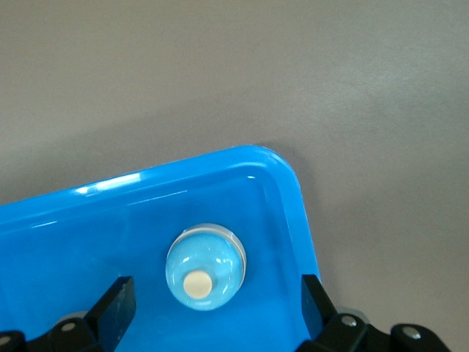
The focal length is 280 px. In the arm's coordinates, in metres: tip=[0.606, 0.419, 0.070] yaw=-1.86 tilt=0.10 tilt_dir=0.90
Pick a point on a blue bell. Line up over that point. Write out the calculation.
Blue bell: at (204, 268)
Spot straight below the gripper: (226, 254)
Gap right in the image ≈ -0.014 m
Gap up in the image ≈ -0.007 m
Image right, in the arm's axes = (cos(yaw), sin(yaw)) = (cos(-1.86), sin(-1.86)) = (-0.285, -0.958)
Image up, in the arm's axes = (-sin(yaw), cos(yaw)) = (0.958, -0.285)
Move = gap right × image right + gap up × image up = -0.014 × (-0.285, -0.958) + (-0.007) × (0.958, -0.285) = (-0.003, 0.015) m
New position = tip + move = (0.606, 0.419) + (-0.003, 0.015) = (0.603, 0.434) m
Length of the move = √((-0.003)² + 0.015²) = 0.015 m
Already lined up (within 0.02 m)? 0.015 < 0.02, so yes
